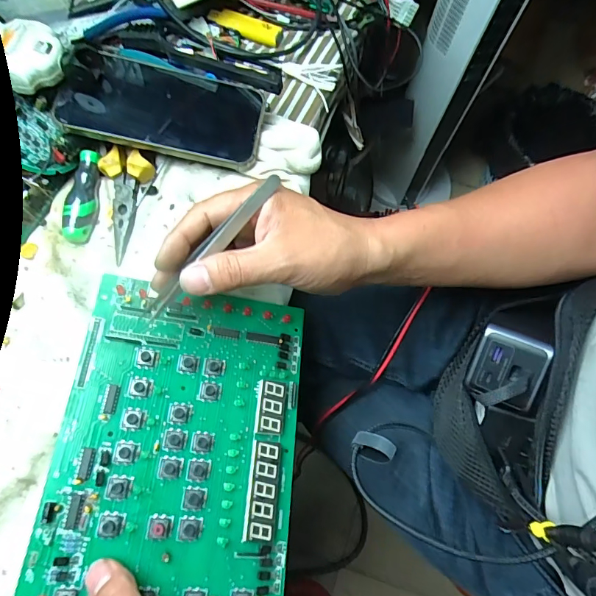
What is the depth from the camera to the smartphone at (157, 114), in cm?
34.8
